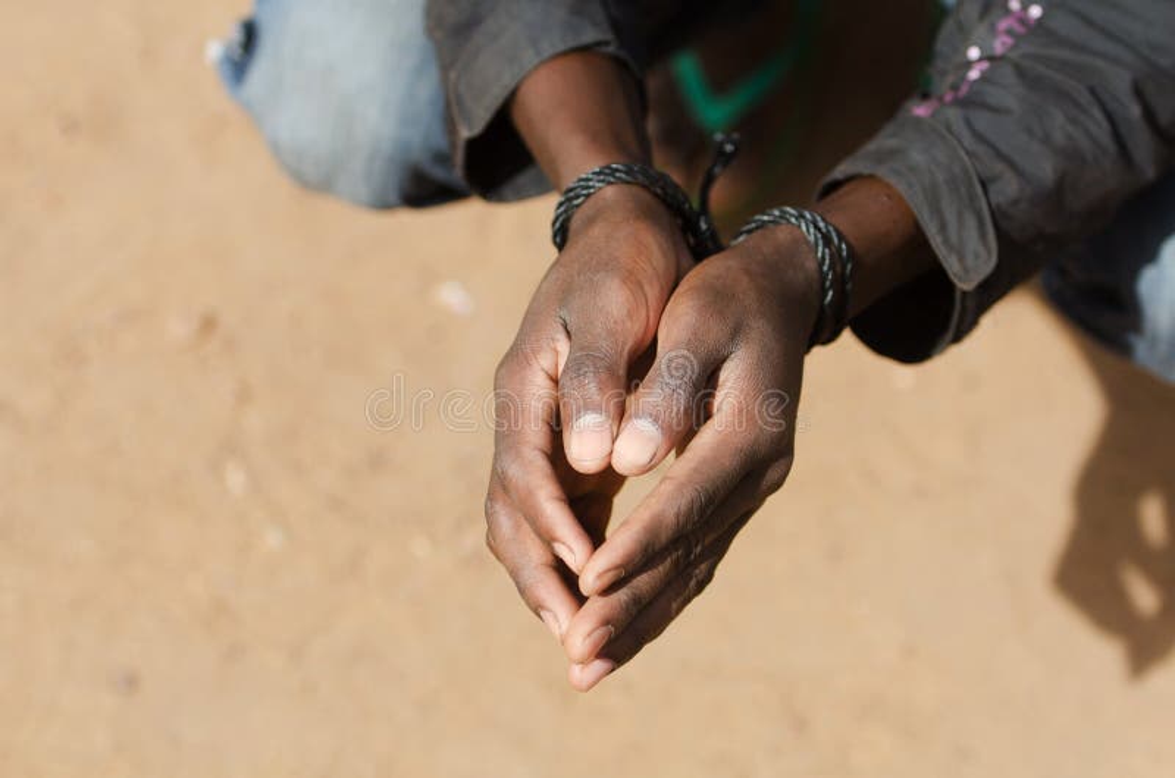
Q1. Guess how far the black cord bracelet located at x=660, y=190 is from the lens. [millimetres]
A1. It's about 740 mm away.

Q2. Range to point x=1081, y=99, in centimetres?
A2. Somewhere near 76.4 cm.

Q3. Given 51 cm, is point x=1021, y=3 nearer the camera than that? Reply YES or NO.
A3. NO

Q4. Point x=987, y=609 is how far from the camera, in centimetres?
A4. It's 98.5 cm away.

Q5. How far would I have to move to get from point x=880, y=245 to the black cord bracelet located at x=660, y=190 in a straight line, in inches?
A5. Approximately 3.5 in.

